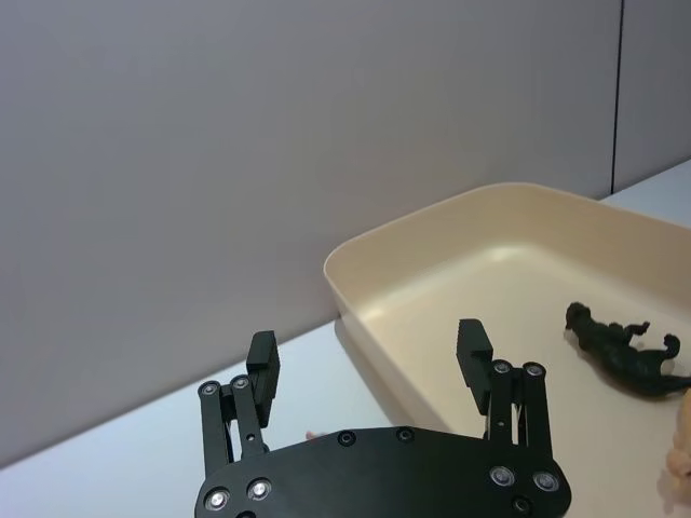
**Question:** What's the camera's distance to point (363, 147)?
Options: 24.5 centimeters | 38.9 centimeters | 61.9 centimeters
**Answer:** 38.9 centimeters

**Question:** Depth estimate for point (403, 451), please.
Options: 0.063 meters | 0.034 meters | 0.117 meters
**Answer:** 0.117 meters

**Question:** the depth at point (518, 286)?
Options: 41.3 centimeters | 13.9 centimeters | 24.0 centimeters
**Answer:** 41.3 centimeters

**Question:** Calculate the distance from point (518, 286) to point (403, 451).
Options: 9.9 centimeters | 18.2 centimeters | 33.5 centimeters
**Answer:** 33.5 centimeters

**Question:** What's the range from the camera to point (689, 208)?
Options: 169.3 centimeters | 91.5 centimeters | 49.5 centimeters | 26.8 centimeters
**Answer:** 49.5 centimeters

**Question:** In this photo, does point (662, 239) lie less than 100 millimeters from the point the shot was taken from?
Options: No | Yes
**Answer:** No

